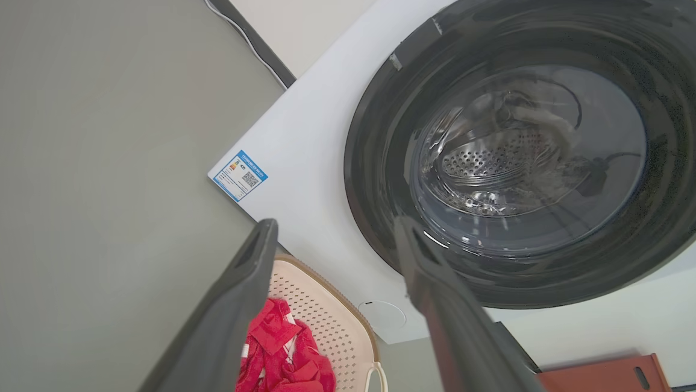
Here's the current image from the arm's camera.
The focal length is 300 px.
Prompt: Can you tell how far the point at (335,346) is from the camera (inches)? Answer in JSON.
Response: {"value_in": 21.8}

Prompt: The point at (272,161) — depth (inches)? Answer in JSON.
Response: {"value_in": 20.2}

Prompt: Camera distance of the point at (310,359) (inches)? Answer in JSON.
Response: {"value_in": 20.0}

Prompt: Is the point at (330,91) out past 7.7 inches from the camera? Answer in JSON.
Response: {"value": true}

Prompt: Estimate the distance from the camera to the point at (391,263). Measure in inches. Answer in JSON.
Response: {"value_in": 20.7}

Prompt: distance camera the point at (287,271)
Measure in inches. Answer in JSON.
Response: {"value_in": 19.4}

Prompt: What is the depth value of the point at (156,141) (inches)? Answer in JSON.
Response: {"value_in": 21.0}

